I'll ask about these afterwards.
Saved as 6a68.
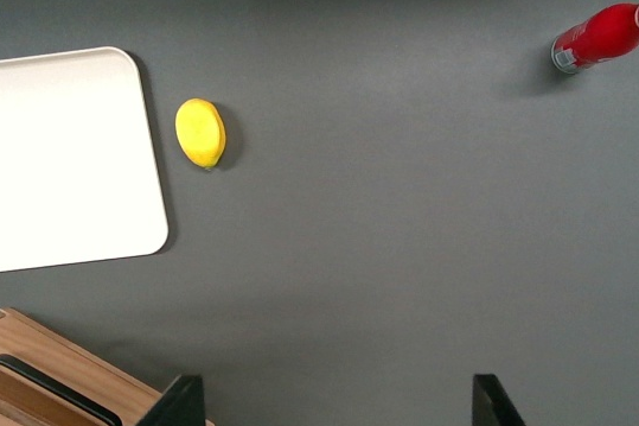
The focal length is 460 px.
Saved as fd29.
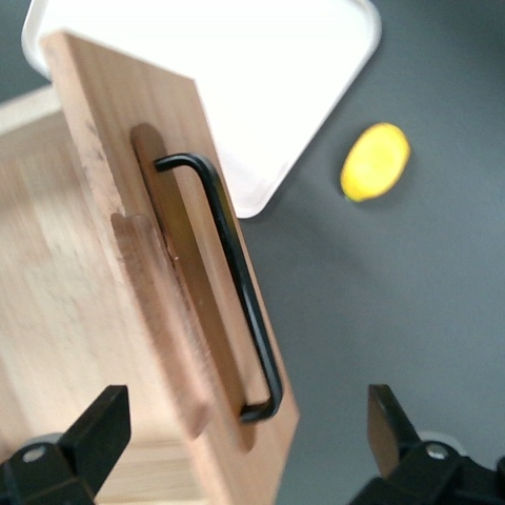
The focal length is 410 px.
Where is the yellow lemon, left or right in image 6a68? left
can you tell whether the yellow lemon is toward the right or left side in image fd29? right
